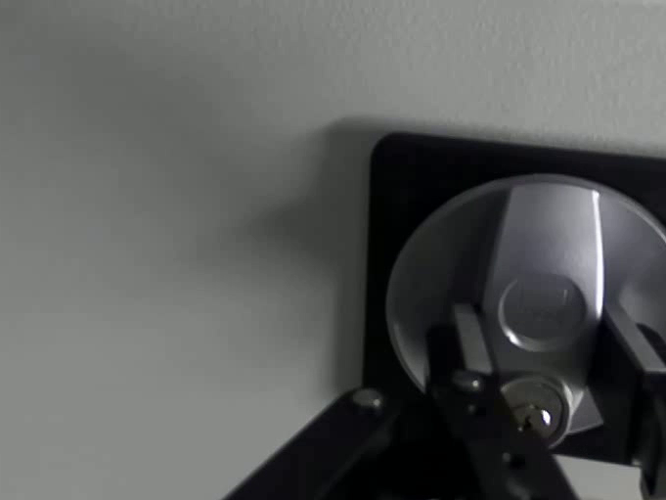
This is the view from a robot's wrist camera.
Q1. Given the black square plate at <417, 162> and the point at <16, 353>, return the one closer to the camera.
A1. It's the black square plate at <417, 162>.

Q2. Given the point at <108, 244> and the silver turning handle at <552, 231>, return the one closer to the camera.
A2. It's the silver turning handle at <552, 231>.

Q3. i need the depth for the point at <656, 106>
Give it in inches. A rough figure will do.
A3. I'd estimate 7 in.

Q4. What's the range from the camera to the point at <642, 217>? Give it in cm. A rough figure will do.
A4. The point at <642, 217> sits about 16 cm away.

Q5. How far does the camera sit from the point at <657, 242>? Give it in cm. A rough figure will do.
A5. The camera is 16 cm from the point at <657, 242>.

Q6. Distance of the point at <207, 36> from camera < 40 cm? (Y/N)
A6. Y

